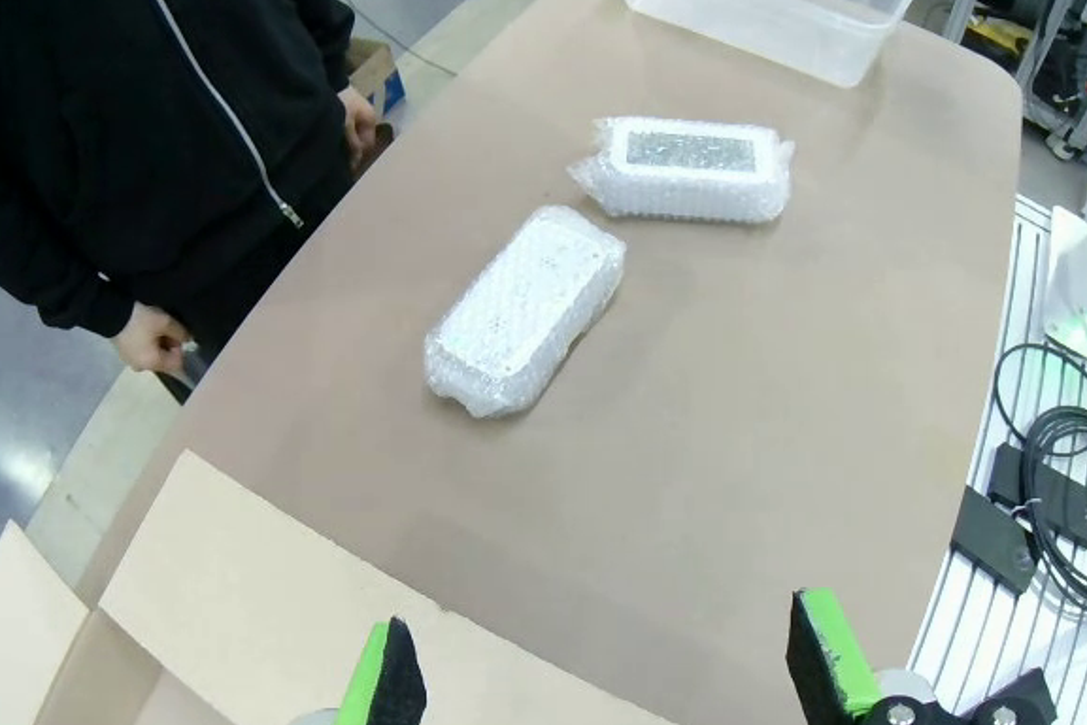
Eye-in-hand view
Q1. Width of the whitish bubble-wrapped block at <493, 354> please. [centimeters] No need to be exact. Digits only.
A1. 8

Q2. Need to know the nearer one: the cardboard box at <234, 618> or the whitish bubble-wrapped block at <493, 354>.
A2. cardboard box

